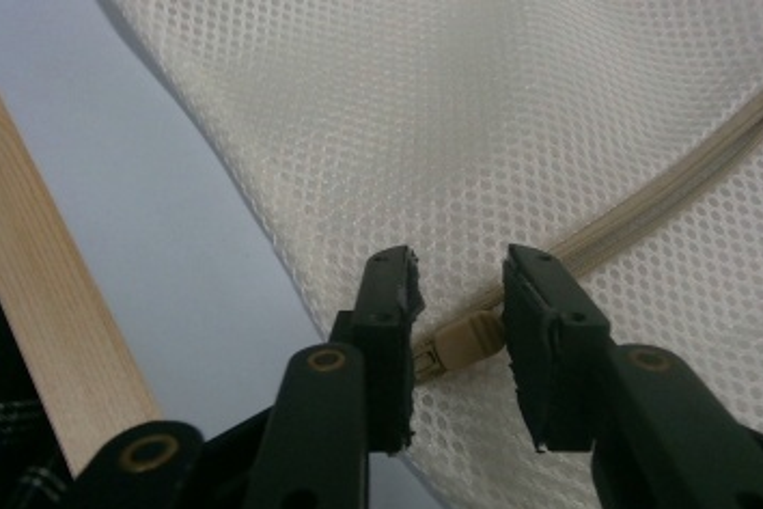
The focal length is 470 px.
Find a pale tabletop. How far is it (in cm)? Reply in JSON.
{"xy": [134, 227], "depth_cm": 14.1}
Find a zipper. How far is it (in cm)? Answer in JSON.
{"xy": [708, 180], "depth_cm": 13.4}
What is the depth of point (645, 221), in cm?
13.0
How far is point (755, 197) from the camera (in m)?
0.13
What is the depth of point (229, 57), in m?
0.15
